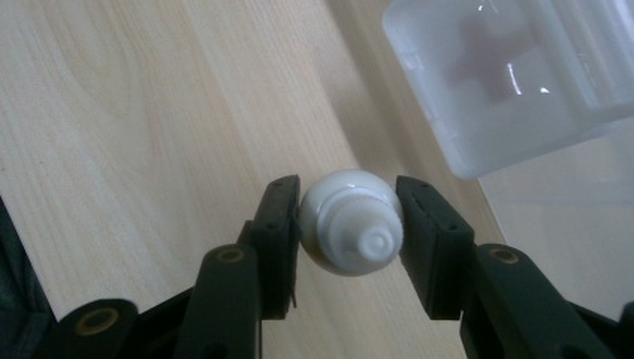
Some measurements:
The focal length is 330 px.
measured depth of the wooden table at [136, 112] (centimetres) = 15
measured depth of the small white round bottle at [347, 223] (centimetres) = 8
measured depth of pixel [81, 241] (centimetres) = 15
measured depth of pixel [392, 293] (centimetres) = 17
